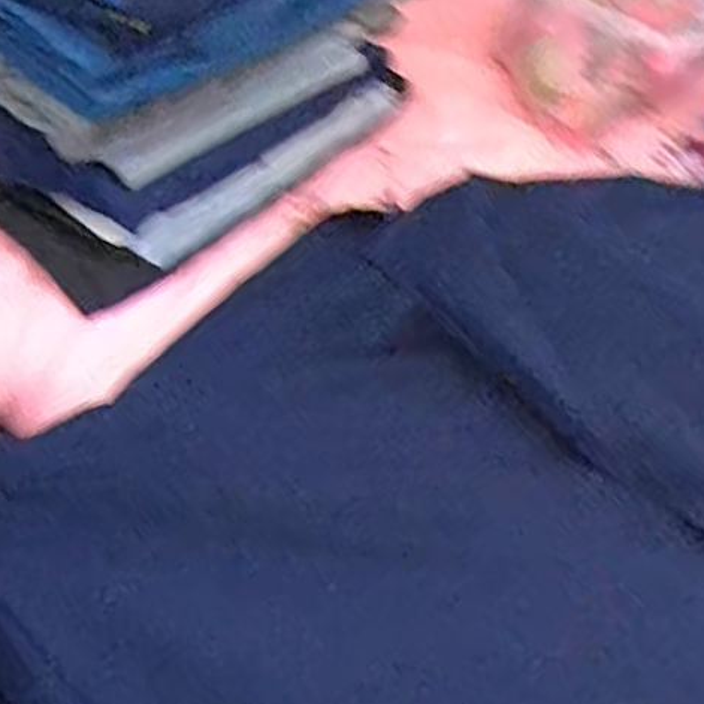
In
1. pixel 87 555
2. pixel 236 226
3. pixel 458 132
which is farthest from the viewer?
pixel 458 132

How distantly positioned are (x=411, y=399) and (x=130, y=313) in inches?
7.08

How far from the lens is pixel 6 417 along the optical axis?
1.875ft

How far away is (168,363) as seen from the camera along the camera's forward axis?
572 millimetres

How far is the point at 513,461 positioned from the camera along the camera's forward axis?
0.554 metres

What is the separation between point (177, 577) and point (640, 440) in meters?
0.265

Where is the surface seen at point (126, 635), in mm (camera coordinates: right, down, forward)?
(-116, 144, 508)

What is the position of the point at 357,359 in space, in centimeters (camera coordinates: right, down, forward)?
(0.3, 0.4, 57.9)

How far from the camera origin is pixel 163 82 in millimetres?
564

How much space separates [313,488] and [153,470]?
0.088m

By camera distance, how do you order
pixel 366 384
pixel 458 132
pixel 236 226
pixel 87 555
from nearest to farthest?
1. pixel 87 555
2. pixel 366 384
3. pixel 236 226
4. pixel 458 132

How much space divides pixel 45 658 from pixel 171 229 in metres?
0.269

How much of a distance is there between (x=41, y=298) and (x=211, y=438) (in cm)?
15.0

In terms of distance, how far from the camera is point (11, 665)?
0.492m

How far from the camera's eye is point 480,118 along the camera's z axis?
2.642 ft

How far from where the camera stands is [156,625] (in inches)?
20.21

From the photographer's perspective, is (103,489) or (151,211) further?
(151,211)

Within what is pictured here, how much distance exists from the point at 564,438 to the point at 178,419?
216 mm

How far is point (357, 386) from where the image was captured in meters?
0.574

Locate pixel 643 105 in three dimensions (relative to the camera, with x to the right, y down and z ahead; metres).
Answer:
(0.245, -0.209, 0.819)

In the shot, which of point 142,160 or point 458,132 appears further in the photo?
point 458,132

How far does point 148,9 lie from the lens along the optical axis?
0.531 m
